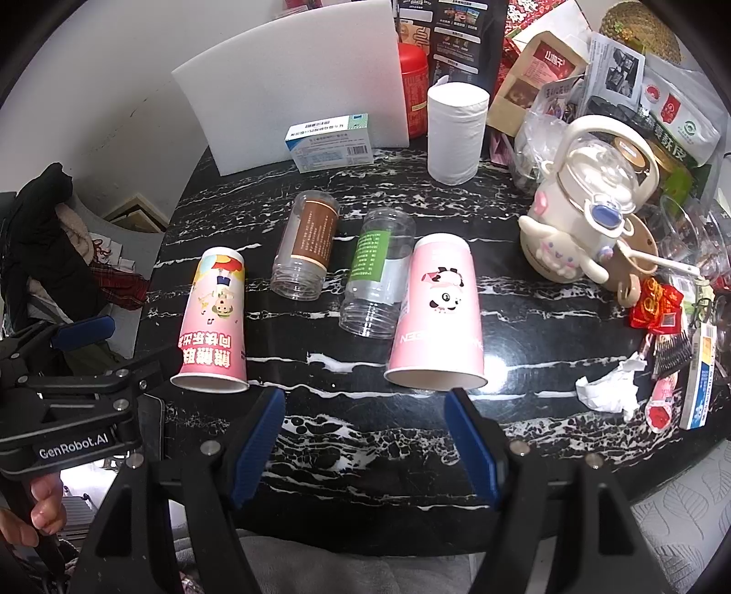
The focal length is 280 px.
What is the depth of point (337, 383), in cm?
28.8
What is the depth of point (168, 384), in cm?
32.3
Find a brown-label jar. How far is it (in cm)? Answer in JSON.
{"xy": [306, 245], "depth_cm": 28.1}
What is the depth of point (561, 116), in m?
0.226
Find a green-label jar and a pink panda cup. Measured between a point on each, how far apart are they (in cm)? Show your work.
Green-label jar: pixel (375, 272), depth: about 25.4 cm
Pink panda cup: pixel (441, 311), depth: about 21.4 cm
Difference across the image: about 6.2 cm
Depth difference = 25.4 - 21.4 = 4.0 cm
Distance = sqrt(difference across the image^2 + depth difference^2) = sqrt(6.2^2 + 4.0^2) = 7.4 cm
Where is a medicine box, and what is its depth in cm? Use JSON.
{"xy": [329, 146], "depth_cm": 34.8}
